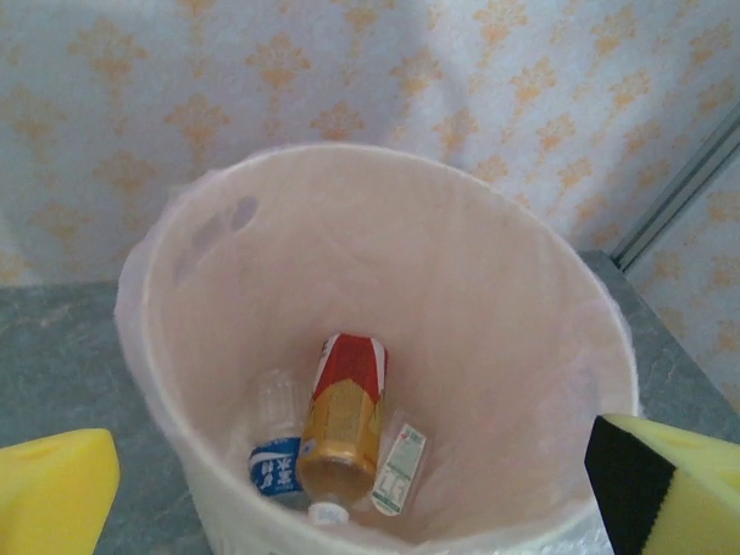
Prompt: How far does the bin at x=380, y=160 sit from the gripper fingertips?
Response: 278mm

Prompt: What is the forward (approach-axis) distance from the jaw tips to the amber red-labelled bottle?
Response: 232mm

